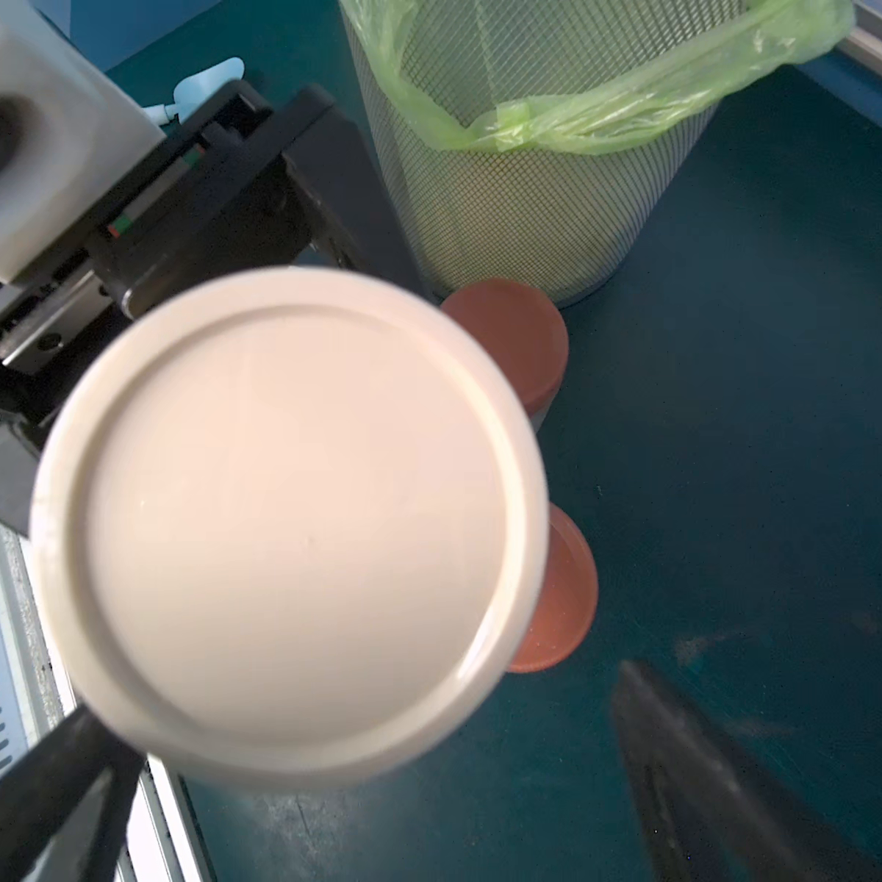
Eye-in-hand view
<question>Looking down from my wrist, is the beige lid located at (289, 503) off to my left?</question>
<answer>yes</answer>
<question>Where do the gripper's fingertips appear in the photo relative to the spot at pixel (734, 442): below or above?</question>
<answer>below</answer>
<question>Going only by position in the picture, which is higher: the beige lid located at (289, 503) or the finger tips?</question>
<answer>the beige lid located at (289, 503)</answer>
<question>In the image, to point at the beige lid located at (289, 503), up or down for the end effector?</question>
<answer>up</answer>
